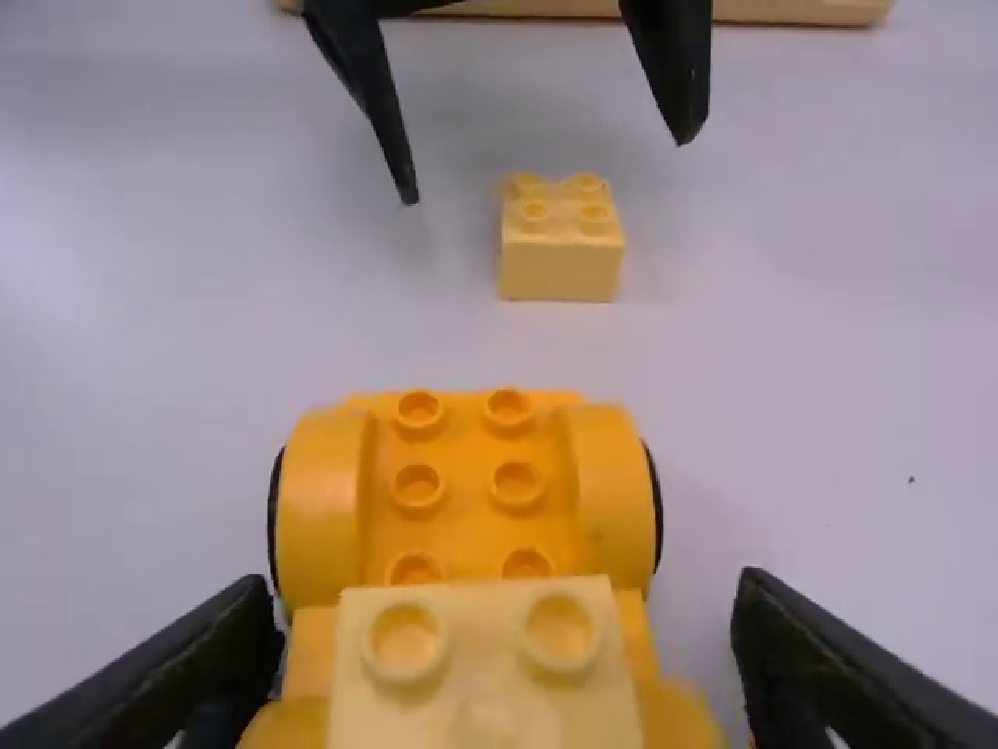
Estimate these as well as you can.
- With a tolerance of 3 centimetres, is the gripper pointed at the wheeled chassis at column 467, row 470?
(A) Yes
(B) No
- A
- I need the approach-axis distance from the fingertips to the wheeled chassis at column 467, row 470. [centimetres]
- 1.5 centimetres
